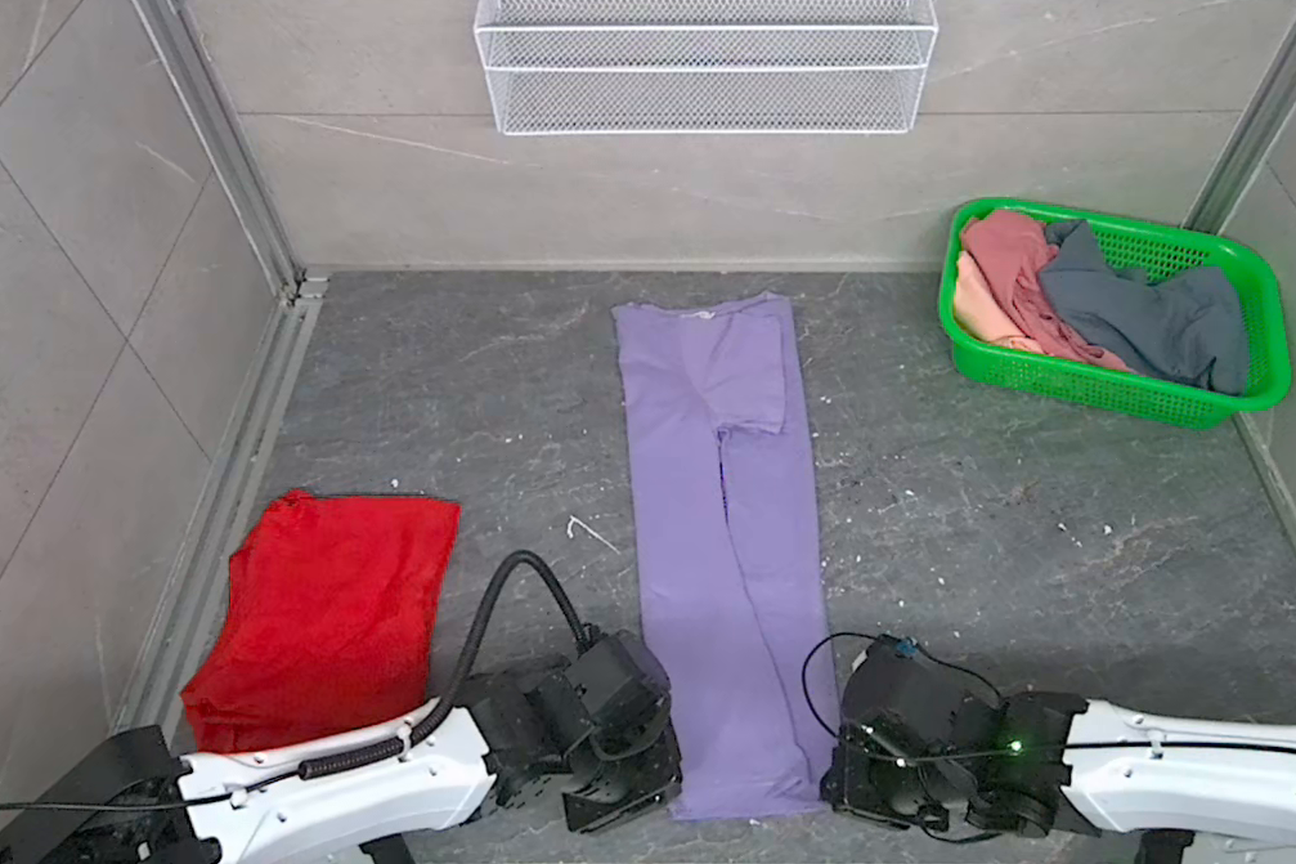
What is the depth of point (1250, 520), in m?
1.003
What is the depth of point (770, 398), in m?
1.093
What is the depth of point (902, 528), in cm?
99.3
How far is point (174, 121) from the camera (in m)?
1.035
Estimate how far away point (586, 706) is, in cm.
64.6
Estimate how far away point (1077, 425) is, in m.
1.075
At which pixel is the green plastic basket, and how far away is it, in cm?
(1093, 313), 105.8 cm
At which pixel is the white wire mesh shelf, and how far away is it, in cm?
(563, 58), 89.5 cm
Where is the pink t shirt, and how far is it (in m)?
(1001, 298), 1.059 m
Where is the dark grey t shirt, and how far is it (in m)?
(1189, 317), 1.090 m
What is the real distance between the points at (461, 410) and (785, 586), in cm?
42.8
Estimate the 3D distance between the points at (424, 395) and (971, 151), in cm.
71.1
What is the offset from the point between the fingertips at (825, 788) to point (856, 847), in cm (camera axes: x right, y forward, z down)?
2.3, -2.3, 4.0
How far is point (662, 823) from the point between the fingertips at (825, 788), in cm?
14.6
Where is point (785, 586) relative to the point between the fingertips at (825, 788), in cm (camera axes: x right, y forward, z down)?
-2.3, 12.1, -14.7
